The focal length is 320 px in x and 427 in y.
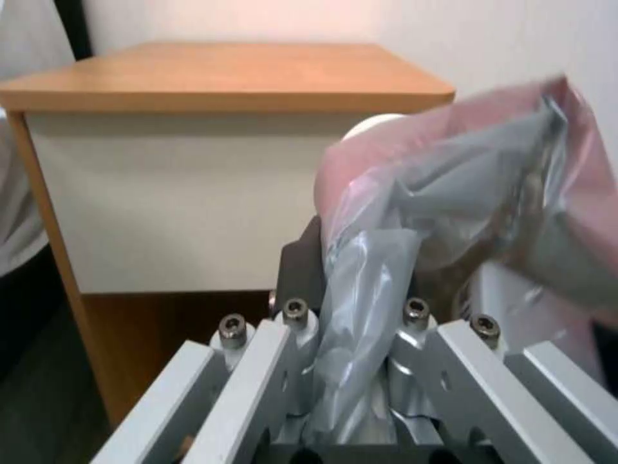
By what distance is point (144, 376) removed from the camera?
0.484 metres

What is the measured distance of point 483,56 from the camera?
1.875 feet

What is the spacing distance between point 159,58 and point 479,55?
534 millimetres

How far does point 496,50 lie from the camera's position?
56.9 centimetres

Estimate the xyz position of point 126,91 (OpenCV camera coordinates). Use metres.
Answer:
(-0.143, -0.082, 0.245)

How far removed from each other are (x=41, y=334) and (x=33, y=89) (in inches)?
11.51

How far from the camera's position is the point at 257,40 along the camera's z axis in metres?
0.542

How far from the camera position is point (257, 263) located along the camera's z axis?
12.69 inches

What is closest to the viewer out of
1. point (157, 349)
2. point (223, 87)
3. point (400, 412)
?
point (400, 412)

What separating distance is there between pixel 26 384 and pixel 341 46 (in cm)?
57.4

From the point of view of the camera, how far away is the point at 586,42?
1.877 feet

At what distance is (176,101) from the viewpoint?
0.249 metres

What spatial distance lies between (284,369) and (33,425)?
1.744 feet

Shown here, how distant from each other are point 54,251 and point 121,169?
103 mm

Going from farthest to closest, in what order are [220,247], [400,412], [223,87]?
[220,247]
[223,87]
[400,412]

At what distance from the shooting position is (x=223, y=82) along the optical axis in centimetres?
27.0

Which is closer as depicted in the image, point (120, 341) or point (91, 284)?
point (91, 284)

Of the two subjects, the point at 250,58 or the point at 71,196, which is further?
the point at 250,58

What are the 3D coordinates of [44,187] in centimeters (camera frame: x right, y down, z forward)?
(-23.9, -3.0, 28.2)

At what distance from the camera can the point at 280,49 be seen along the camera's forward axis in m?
0.457

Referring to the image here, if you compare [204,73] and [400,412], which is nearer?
[400,412]

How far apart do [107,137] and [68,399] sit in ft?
1.288

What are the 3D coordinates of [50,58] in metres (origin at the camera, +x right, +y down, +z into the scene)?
(-0.343, -0.171, 0.414)
